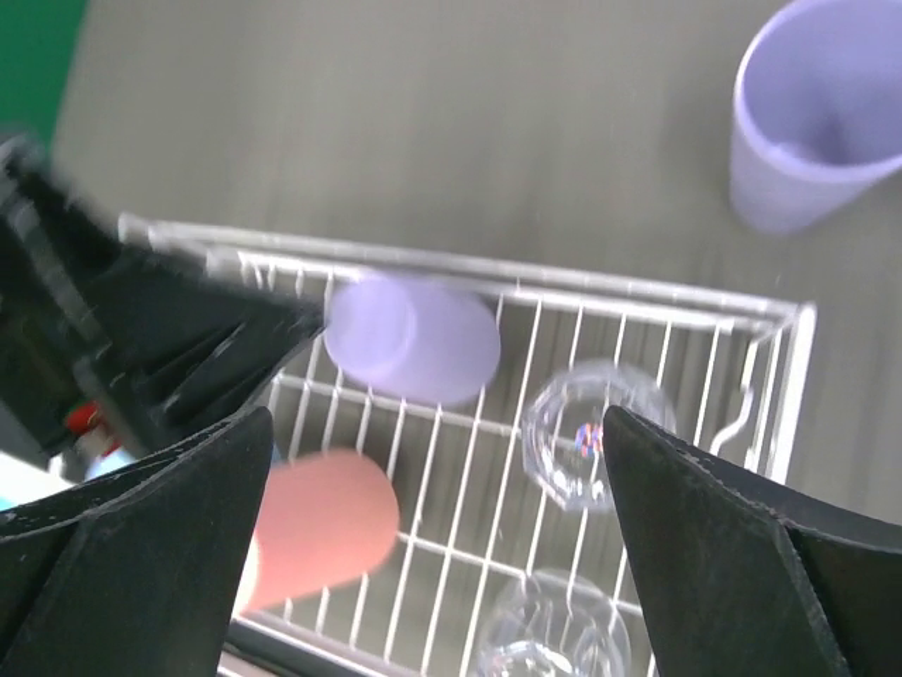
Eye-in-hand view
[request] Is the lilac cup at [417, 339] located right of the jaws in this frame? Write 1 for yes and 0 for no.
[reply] 0
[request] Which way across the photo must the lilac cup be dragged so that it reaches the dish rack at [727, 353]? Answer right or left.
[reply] right
